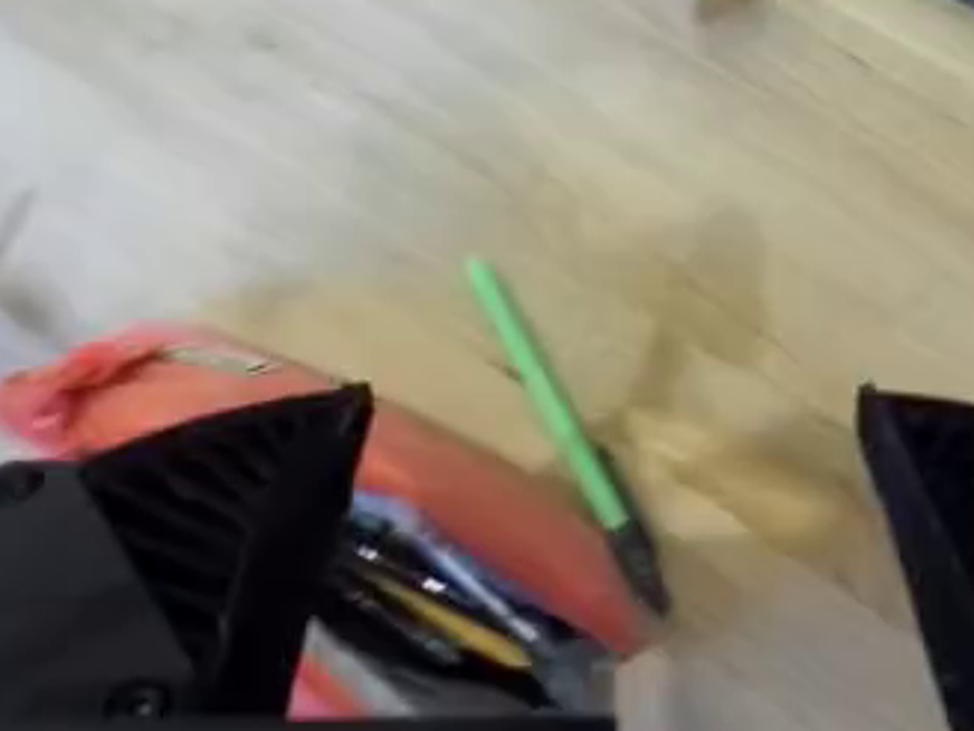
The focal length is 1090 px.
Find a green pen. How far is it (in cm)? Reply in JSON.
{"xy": [553, 426], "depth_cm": 39.6}
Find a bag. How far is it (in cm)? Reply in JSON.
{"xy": [411, 536], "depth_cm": 35.9}
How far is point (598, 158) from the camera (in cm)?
41.8
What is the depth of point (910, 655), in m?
0.379
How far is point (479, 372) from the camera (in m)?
0.410
